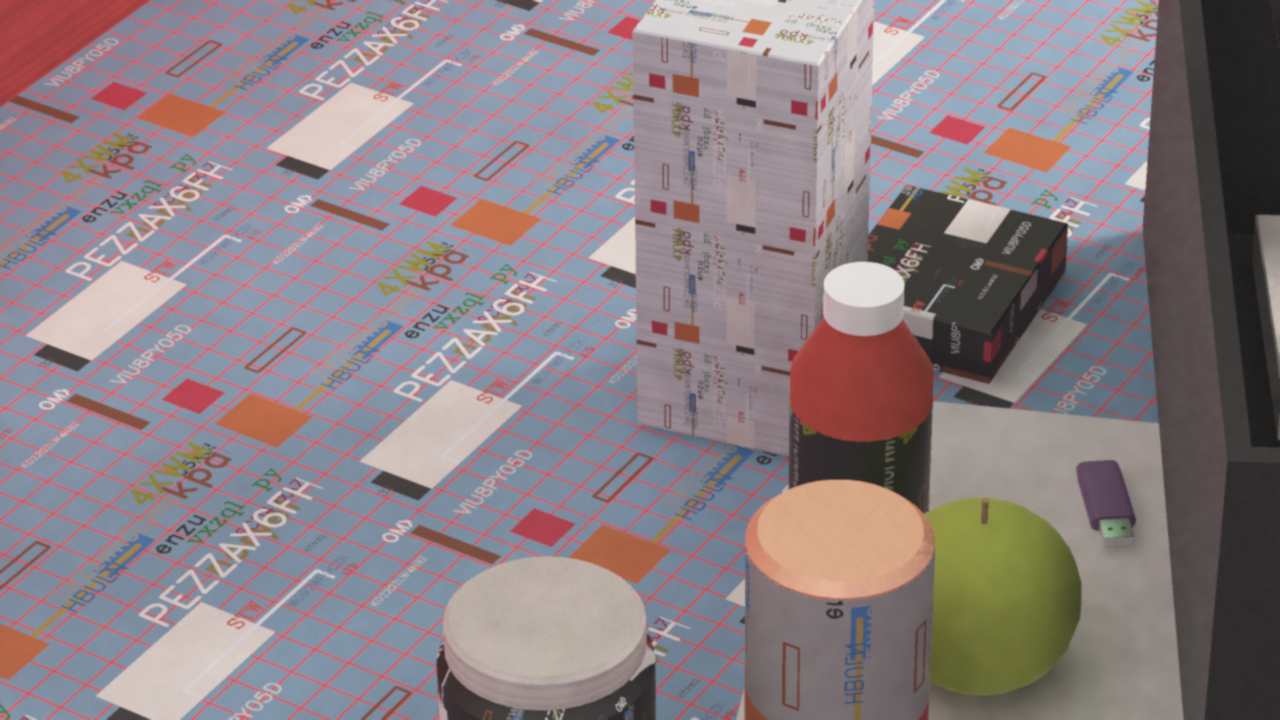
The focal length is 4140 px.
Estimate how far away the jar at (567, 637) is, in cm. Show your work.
Actual span: about 7.0 cm
Endpoints: (444, 637), (648, 637)
Span in pixels = 648 - 444 = 204 px
Distance from the camera = focal length * actual span / span in pixels = 4140 * 7.0 / 204 = 142.1 cm
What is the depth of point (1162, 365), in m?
1.68
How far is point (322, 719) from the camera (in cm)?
154.9
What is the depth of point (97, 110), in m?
1.90
